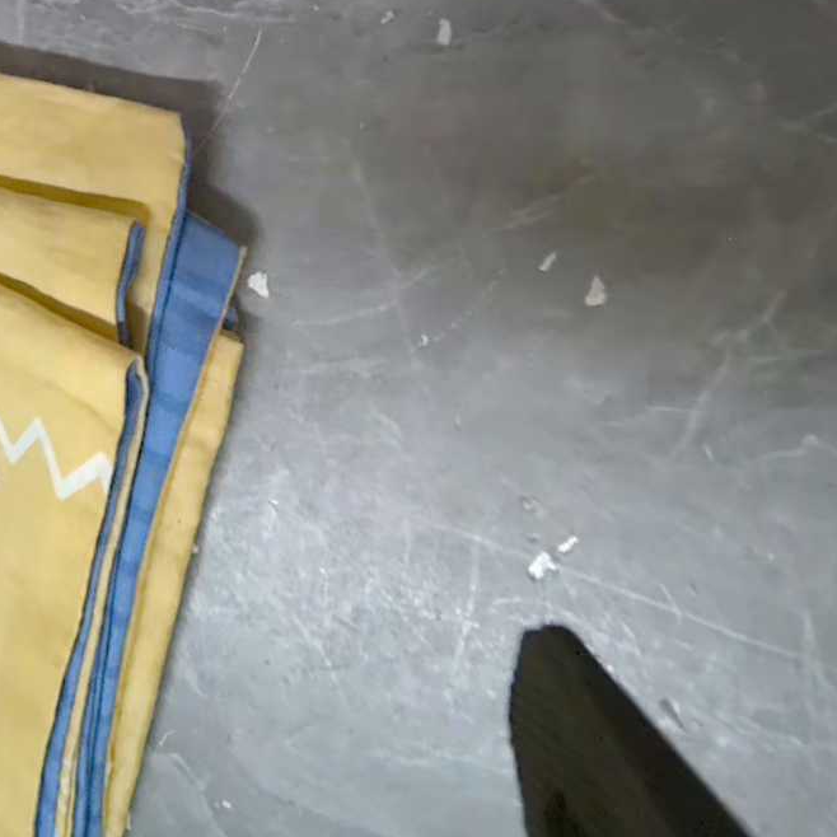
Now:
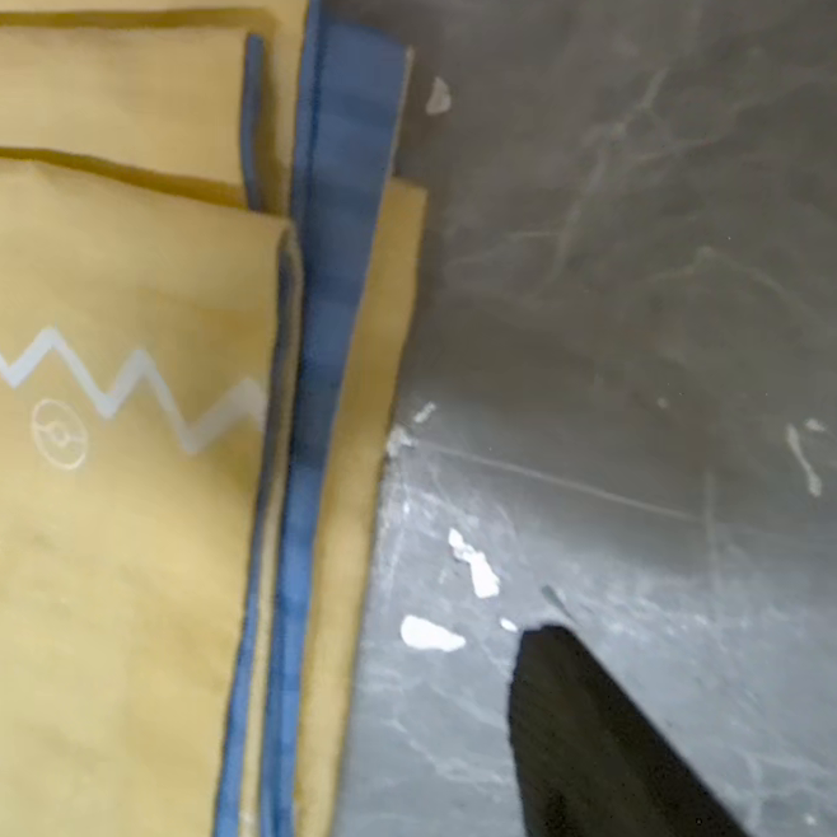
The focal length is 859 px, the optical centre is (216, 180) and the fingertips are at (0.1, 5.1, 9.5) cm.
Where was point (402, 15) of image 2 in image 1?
[569, 226]
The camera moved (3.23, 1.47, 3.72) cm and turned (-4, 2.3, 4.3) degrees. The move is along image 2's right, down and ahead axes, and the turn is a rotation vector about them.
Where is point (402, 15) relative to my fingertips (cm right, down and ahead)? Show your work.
Match in image 1: (569, 226)
Lens distortion: small
With the camera's turn undone = (569, 226) rotated by (4, -2.3, -4.3) degrees = (529, 141)
Parallax in x = 529 − 402 = 127 px
Pixels from centre = 529 − 216 = 313 px
Depth = (focal length × move right − pixels from centre × move ahead) ÷ parallax = (859 × 3.23 − 313 × 3.72) ÷ 127 = (2774.57 − 1164.36) ÷ 127 = 1610.21 ÷ 127 = 12.7 cm
Right of the camera = (x − centre x) × depth ÷ focal length = (402 − 216) × 12.7 ÷ 859 = 2.7 cm
Down from the camera = (y − centre y) × depth ÷ focal length = (15 − 180) × 12.7 ÷ 859 = -2.4 cm
From the fingertips = (right, down, depth) − fingertips = (2.7, -2.4, 12.7) − (0.1, 5.1, 9.5) = (2.6, -7.5, 3.2) cm
Between the fingers? no
